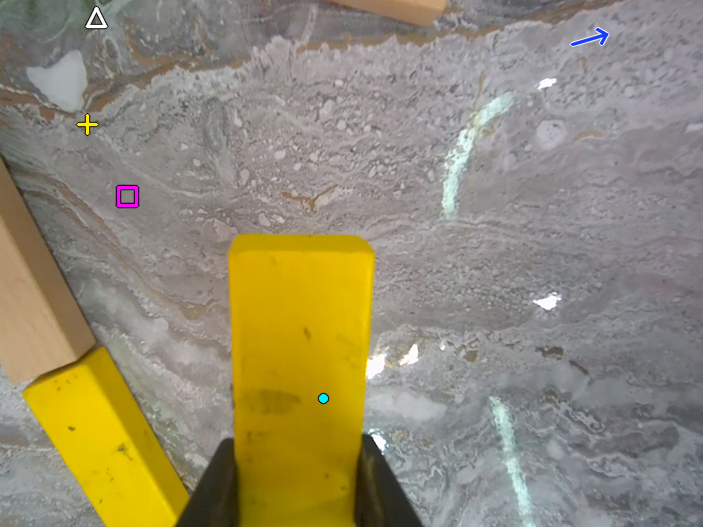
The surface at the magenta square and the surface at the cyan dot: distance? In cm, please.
10.3 cm
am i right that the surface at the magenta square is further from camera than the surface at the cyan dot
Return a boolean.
true
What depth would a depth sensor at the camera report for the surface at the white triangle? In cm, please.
10.8 cm
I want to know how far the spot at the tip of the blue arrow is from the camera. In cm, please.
13.6 cm
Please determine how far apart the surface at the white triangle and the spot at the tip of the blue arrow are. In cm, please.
17.6 cm
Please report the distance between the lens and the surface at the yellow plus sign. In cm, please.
11.5 cm
